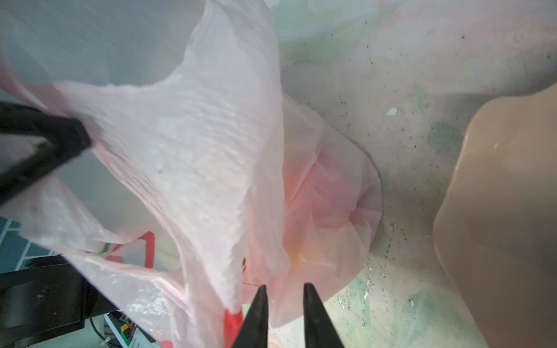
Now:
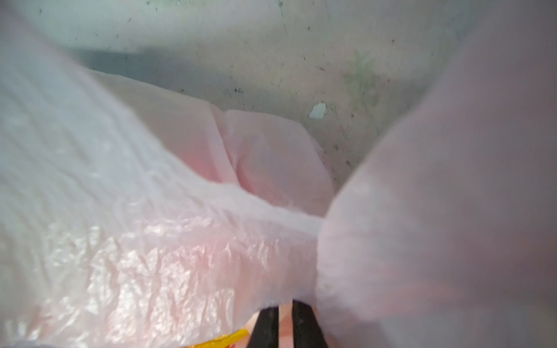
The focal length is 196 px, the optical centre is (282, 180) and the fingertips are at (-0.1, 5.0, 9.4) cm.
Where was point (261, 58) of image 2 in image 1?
[358, 87]
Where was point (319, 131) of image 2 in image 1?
[393, 121]
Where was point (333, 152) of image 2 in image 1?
[401, 132]
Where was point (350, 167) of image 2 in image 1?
[411, 140]
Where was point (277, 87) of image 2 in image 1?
[367, 100]
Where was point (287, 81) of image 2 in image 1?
[373, 97]
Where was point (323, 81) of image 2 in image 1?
[395, 97]
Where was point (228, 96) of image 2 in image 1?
[337, 105]
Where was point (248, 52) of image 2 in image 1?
[351, 84]
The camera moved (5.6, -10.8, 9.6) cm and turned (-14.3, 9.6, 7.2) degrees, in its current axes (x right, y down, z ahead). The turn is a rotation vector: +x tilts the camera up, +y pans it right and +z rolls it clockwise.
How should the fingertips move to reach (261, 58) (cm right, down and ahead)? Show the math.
In image 1: (358, 87)
Lens distortion: small
With the camera's turn undone = (358, 87) rotated by (14.3, -9.6, -7.2) degrees = (315, 16)
Parallax in x = 315 - 261 = 54 px
Pixels from centre = 315 - 282 = 33 px
Depth = (focal length × move right - pixels from centre × move ahead) / parallax = (196 × 5.6 - 33 × 9.6) / 54 = (1097.6 - 316.8) / 54 = 780.8 / 54 = 14.5 cm
Right of the camera ≈ -1.6 cm
Down from the camera ≈ -8.5 cm
From the fingertips = (right, down, depth) - fingertips = (-1.6, -8.5, 14.5) - (-0.1, 5.0, 9.4) = (-1.5, -13.5, 5.1) cm
Between the fingers? no
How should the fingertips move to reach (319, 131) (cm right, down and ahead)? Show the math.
In image 1: (393, 121)
Lens distortion: small
With the camera's turn undone = (393, 121) rotated by (14.3, -9.6, -7.2) degrees = (352, 57)
Parallax in y = 57 - 131 = -74 px
Pixels from centre = 57 - 180 = -123 px
Depth = (focal length × move down - pixels from centre × move ahead) / parallax = (196 × (-10.8) - (-123) × 9.6) / (-74) = (-2116.8 - (-1180.8)) / (-74) = -936 / (-74) = 12.6 cm
Right of the camera ≈ 2.4 cm
Down from the camera ≈ -3.0 cm
From the fingertips = (right, down, depth) - fingertips = (2.4, -3.0, 12.6) - (-0.1, 5.0, 9.4) = (2.5, -8.0, 3.2) cm
Between the fingers? no
